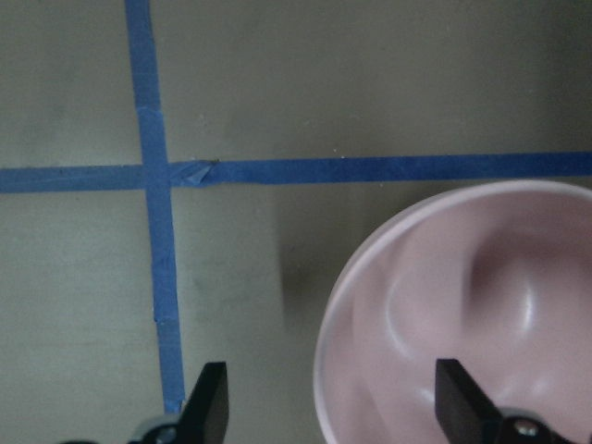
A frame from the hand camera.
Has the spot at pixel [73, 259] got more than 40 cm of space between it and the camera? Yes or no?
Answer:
No
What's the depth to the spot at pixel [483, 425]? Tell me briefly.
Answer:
Roughly 11.2 cm from the viewpoint.
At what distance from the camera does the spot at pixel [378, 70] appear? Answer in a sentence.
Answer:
The camera is 16.7 cm from the spot at pixel [378, 70].
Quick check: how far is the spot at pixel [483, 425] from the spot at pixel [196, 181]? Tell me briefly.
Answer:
About 12.9 cm apart.
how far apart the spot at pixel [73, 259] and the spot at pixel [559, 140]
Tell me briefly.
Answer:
Estimated: 20.5 cm.
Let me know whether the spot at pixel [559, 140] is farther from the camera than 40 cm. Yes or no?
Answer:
No
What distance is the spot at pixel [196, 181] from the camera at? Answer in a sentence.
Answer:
Its depth is about 17.3 cm.
